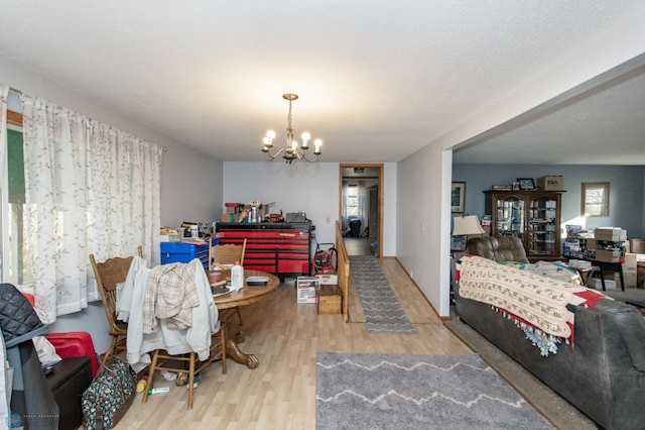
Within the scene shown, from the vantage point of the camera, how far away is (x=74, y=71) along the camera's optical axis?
2.19m

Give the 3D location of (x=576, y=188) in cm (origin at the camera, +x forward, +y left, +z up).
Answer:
(661, -552, 58)

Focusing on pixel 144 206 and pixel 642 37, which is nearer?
pixel 642 37

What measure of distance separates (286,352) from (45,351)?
6.16 feet

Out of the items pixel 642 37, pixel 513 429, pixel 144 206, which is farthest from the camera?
pixel 144 206

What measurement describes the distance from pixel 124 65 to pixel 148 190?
1.72 meters

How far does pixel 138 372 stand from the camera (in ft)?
8.14

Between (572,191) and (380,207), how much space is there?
164 inches

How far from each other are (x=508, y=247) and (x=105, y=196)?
5369 mm

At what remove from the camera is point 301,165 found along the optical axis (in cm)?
655

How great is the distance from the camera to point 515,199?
622 cm

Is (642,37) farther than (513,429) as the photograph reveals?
No

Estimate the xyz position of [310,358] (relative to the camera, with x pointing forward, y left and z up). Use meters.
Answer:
(2.96, 0.11, -1.39)

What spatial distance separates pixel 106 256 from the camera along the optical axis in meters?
2.82

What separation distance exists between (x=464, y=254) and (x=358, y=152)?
246 cm

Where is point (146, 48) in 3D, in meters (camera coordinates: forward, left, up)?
(1.83, 1.06, 1.00)

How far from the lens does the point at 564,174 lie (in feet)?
21.8

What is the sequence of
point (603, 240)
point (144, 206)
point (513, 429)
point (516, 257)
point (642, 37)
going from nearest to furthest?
point (642, 37) < point (513, 429) < point (144, 206) < point (516, 257) < point (603, 240)

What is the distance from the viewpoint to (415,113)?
10.0 ft

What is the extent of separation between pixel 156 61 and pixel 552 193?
7.12 m

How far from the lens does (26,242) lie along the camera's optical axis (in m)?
2.21

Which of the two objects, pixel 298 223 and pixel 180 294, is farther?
pixel 298 223

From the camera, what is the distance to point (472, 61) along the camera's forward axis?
1949 millimetres
